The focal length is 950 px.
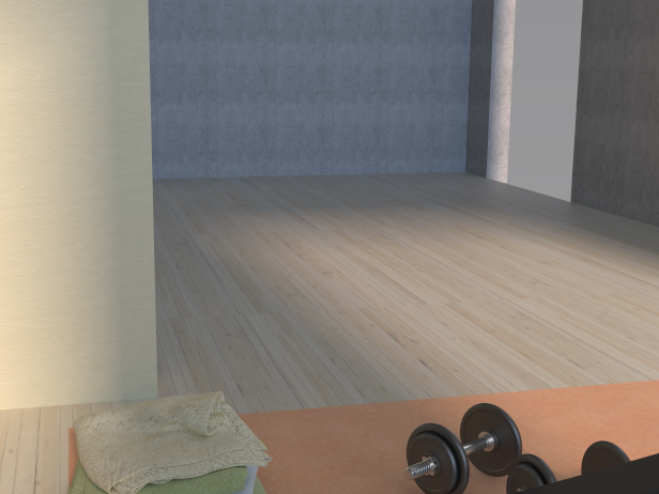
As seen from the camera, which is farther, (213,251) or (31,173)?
(213,251)

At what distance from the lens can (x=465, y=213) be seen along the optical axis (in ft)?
20.4

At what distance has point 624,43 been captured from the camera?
6.05m

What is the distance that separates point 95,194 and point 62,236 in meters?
0.15

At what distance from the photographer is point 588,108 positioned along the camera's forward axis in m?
6.49

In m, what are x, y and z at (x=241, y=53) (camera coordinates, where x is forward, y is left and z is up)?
(7.84, 0.73, 1.60)

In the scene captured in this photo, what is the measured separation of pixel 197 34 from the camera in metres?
7.72

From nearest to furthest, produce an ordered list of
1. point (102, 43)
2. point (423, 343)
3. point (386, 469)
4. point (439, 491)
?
point (439, 491) → point (386, 469) → point (102, 43) → point (423, 343)

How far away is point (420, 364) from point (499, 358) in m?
0.27

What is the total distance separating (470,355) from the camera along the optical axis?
3.20 meters

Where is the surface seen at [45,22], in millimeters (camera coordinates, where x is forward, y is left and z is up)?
(2485, 749, 591)

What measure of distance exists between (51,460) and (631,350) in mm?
1985

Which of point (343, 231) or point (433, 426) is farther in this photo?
point (343, 231)

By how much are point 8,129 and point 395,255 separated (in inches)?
104

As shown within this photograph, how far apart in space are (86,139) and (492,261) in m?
2.64

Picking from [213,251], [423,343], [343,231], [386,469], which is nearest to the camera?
[386,469]

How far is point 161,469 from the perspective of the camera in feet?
6.20

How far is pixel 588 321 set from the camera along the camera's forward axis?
3.65 m

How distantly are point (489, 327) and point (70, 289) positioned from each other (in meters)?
1.61

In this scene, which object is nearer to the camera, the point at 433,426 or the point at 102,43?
the point at 433,426

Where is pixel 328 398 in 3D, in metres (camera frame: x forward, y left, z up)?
(2.78, 0.00, -0.44)

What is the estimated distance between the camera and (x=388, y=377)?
2964mm

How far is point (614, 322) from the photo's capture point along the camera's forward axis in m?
3.64
